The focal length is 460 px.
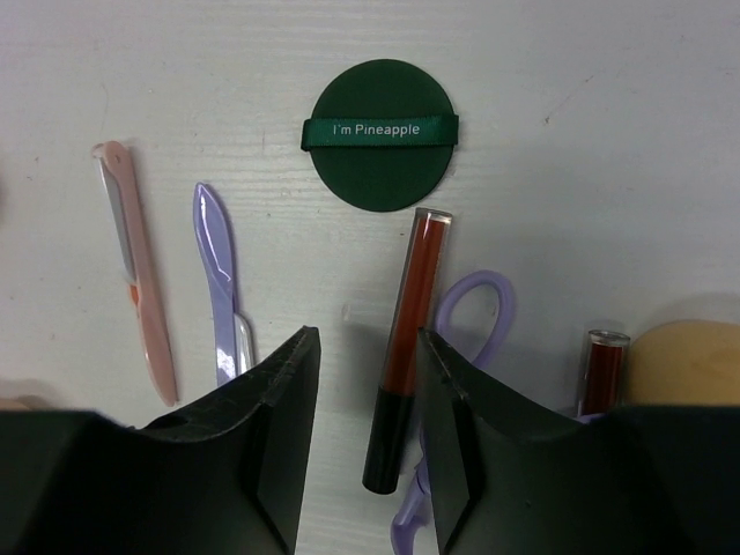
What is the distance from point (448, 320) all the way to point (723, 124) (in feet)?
0.361

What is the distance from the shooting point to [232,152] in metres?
0.172

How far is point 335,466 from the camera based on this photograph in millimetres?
178

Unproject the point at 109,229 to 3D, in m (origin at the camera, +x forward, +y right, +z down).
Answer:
(0.182, -0.104, -0.019)

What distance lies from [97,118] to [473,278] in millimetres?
159

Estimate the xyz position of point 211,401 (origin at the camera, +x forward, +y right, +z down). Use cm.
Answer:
(8.6, -2.9, 2.4)

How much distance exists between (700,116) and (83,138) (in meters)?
0.225

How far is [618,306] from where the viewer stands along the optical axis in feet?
0.512

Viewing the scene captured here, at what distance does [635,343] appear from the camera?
0.155 m

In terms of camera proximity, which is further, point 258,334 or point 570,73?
point 258,334

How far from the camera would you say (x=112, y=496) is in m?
0.039

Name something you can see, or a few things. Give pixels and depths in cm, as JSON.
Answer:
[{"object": "green disc", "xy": [382, 179], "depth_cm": 16.2}, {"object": "red stick", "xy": [407, 311], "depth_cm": 16.2}]

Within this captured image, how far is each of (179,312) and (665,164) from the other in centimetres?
18.4

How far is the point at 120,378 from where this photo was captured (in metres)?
0.189

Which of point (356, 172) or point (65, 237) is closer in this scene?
point (356, 172)

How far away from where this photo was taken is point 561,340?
0.525 feet

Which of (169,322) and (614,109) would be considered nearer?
(614,109)

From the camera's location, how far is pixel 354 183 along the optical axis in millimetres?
164
